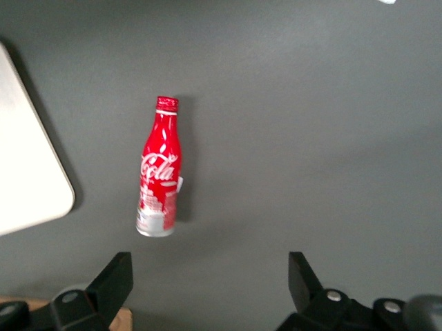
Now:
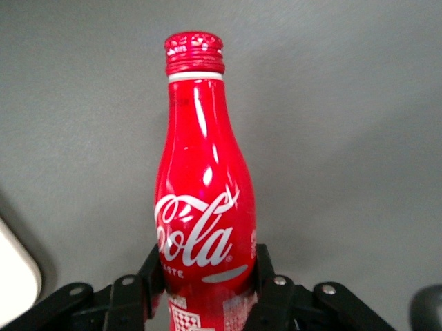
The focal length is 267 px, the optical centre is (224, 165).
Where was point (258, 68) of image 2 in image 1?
[220, 105]
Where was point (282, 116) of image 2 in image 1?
[229, 134]
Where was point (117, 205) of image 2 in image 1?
[126, 166]
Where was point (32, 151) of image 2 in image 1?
[84, 126]
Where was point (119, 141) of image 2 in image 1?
[135, 130]
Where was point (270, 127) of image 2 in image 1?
[221, 139]
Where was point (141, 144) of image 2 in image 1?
[147, 134]
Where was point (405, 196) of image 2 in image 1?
[292, 193]
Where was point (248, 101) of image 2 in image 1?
[211, 122]
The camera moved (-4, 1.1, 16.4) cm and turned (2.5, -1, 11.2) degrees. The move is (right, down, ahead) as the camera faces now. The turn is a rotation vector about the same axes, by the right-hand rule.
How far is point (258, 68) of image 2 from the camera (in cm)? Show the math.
Same point in image 1: (220, 105)
Lens distortion: small
Corrected for the turn = (220, 105) rotated by (-2.5, 1, -11.2) degrees = (214, 119)
Parallax in y = 119 - 68 = 51 px
Pixels from centre = 119 - 165 = -46 px
Depth = (focal length · move down - pixels from centre · move ahead) / parallax = (267 · 1.1 - (-46) · 16.4) / 51 = (293.7 - (-754.4)) / 51 = 1048.1 / 51 = 20.6 cm
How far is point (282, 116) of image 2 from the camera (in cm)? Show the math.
Same point in image 1: (229, 134)
Lens distortion: small
Corrected for the turn = (229, 134) rotated by (-2.5, 1, -11.2) degrees = (229, 145)
Parallax in x = 229 - 282 = -53 px
Pixels from centre = 229 - 224 = 5 px
Depth = (focal length · move right - pixels from centre · move ahead) / parallax = (267 · (-4) - 5 · 16.4) / (-53) = (-1068 - 82) / (-53) = -1150 / (-53) = 21.7 cm
